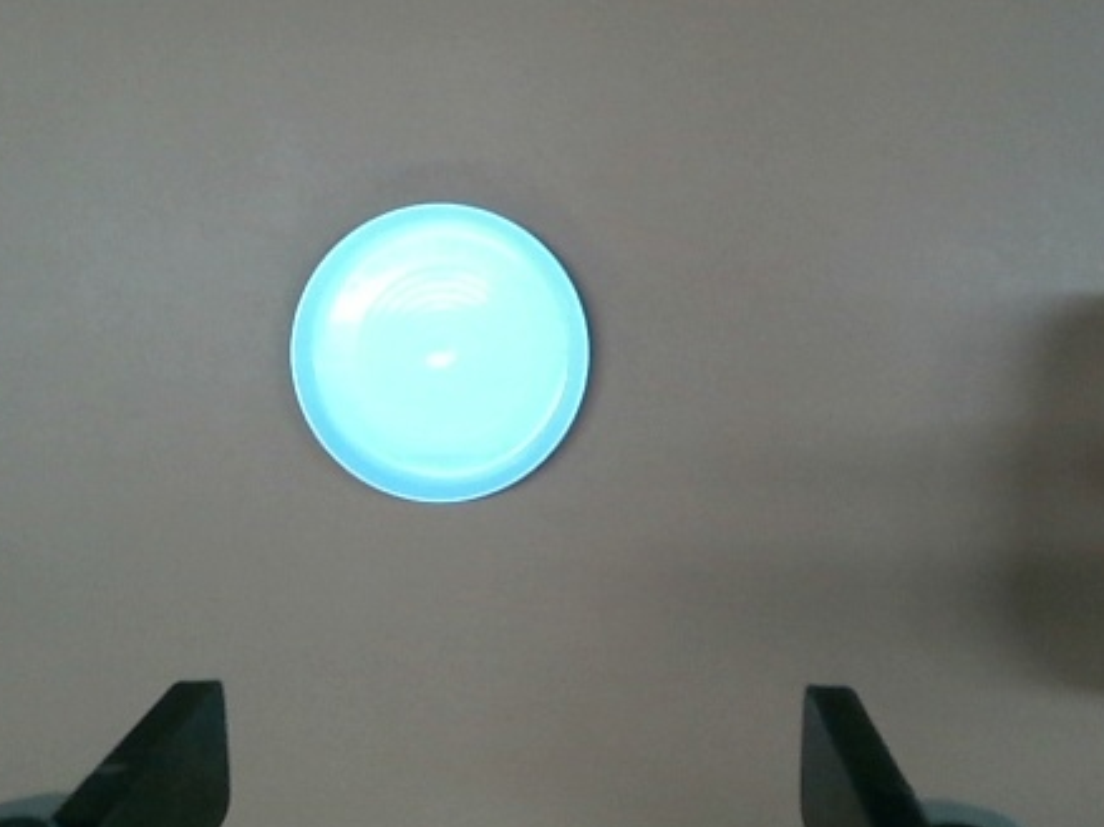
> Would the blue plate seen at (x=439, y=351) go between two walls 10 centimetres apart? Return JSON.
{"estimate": false}
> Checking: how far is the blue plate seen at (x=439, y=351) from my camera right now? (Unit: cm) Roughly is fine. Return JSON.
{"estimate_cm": 62}
